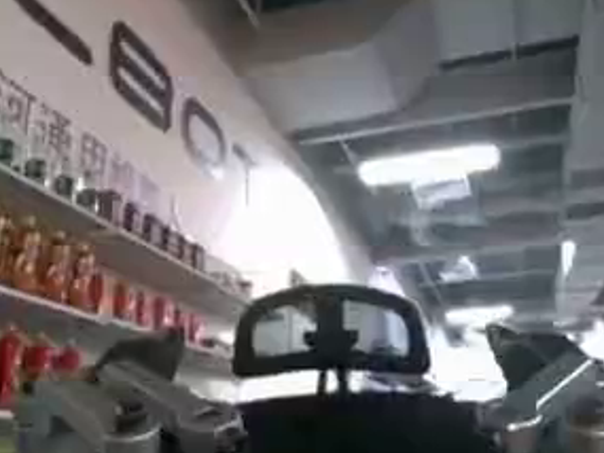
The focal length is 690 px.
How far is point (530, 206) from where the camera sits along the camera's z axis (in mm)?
4026

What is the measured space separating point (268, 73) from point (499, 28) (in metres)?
0.996

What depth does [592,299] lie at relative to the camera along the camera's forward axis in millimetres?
4094

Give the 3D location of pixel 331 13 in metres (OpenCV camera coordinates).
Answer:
(0.117, -0.837, 2.643)

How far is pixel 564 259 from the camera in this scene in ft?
13.392

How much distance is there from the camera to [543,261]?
4169 mm

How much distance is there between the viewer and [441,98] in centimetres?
319.1

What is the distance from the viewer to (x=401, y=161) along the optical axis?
3452mm

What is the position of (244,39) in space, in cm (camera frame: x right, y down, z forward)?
(-23.2, -76.1, 272.8)

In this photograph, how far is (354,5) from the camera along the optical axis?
262.9 centimetres

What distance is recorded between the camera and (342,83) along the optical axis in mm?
2773

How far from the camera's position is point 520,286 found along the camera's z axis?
420.0 centimetres

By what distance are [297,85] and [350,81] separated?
0.216 metres

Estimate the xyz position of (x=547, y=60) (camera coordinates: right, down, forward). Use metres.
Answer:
(1.121, -0.761, 3.108)
